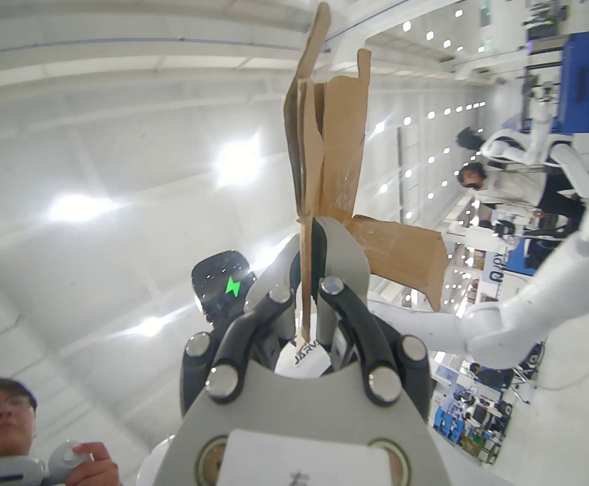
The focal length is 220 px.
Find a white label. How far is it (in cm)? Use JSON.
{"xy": [260, 459], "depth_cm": 4.4}
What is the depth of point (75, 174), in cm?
304.4
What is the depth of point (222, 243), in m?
4.686
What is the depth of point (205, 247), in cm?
449.3
